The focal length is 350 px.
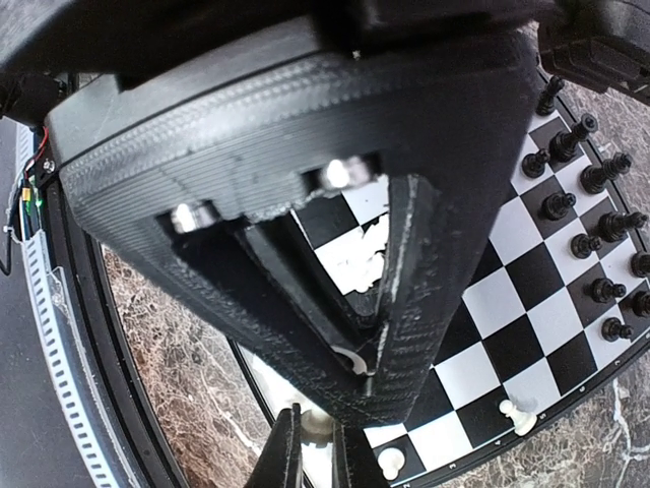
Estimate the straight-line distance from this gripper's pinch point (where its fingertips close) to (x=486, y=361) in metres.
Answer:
0.13

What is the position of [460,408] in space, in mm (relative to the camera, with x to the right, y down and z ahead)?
(87, 97, 180)

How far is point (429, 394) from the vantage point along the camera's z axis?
185mm

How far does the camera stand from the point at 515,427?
0.16 meters

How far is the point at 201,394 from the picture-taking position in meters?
0.23

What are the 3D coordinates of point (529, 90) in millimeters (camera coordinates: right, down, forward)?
(25, -18, 32)

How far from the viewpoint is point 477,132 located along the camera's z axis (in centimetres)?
3.6

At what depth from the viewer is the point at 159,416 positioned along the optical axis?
239mm

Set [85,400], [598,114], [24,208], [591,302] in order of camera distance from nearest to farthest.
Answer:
1. [591,302]
2. [598,114]
3. [85,400]
4. [24,208]

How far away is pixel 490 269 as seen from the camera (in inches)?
7.34

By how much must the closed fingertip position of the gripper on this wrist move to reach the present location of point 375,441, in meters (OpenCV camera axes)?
(0.036, 0.068, 0.094)

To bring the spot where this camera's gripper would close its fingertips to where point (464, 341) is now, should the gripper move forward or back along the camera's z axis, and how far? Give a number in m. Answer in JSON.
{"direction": "forward", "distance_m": 0.091}

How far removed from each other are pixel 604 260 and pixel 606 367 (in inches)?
2.74

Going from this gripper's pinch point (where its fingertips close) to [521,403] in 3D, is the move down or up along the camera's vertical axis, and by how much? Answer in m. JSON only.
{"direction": "down", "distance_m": 0.044}

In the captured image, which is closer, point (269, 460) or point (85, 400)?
point (269, 460)

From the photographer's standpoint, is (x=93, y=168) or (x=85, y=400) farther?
(x=85, y=400)

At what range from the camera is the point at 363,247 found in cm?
19.7

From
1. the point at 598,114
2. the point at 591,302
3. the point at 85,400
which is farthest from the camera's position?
the point at 85,400

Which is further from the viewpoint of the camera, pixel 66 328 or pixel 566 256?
pixel 66 328

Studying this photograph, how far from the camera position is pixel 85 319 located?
0.27 meters

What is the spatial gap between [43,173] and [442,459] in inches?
17.60

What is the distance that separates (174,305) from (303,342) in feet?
0.69

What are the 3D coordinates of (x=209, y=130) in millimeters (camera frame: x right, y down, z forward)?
(-12, -13, 37)

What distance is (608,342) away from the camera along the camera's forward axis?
16.2 cm

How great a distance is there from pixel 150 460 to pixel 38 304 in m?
0.20

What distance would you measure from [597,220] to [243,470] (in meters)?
0.30

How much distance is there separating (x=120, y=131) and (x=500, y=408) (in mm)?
220
